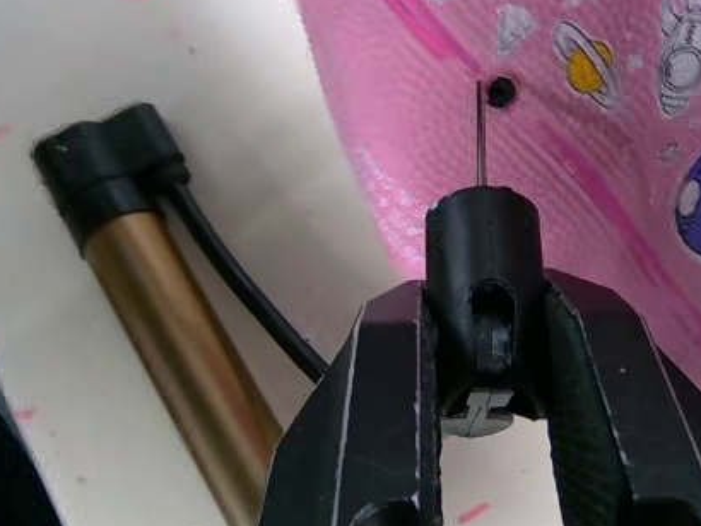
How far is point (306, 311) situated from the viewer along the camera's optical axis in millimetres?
232

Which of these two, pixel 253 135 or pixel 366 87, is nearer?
pixel 366 87

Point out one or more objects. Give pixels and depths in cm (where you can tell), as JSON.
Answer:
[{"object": "needle", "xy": [479, 132]}, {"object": "valve", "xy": [501, 89], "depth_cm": 12.6}]

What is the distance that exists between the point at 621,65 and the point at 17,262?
0.238 metres

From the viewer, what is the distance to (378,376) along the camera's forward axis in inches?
2.90

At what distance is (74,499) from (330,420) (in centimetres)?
22.5

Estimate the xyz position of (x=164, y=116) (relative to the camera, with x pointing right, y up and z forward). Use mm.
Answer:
(-68, 54, 256)

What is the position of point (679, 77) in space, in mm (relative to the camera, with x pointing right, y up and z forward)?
(59, 33, 114)

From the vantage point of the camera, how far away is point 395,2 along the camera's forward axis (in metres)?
0.132

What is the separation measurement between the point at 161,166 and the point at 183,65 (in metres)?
0.042

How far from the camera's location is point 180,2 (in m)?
0.257

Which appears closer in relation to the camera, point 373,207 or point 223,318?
point 373,207

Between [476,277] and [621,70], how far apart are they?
2.35 inches

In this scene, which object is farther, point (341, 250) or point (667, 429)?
point (341, 250)

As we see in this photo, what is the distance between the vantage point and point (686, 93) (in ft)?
0.374

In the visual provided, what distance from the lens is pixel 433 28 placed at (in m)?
0.130

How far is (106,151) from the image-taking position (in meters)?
0.238

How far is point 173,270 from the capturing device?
231 millimetres
